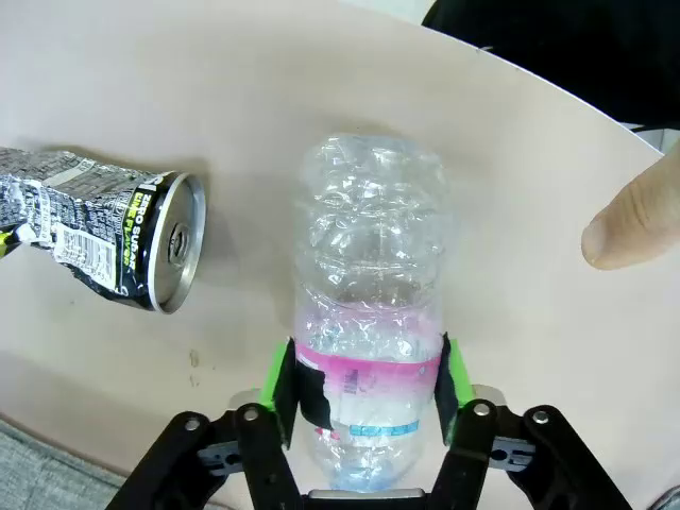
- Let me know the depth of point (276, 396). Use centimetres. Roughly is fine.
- About 11 centimetres
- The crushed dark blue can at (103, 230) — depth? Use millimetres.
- About 105 millimetres
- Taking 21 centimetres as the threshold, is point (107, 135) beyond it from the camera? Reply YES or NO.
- NO
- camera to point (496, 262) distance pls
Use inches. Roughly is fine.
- About 6 inches
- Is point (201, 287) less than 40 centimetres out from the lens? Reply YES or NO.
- YES
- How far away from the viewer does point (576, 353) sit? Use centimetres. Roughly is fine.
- About 18 centimetres
